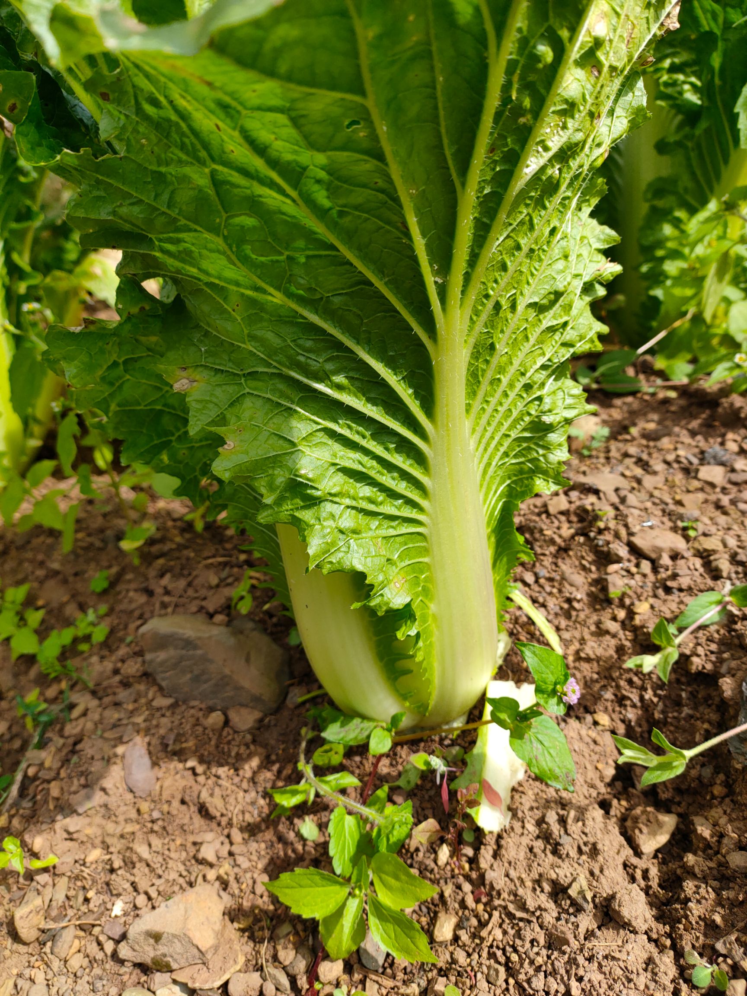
Could you tell me the width of the small rock at (216, 662) (millimetres)?
About 52 mm.
What does the small rock at (216, 662) measure lengthwise (millimetres)?
Probably 92 mm.
For this image, determine the depth of the small rock at (216, 662). (Unit: millimetres)
Roughly 520 mm from the viewpoint.
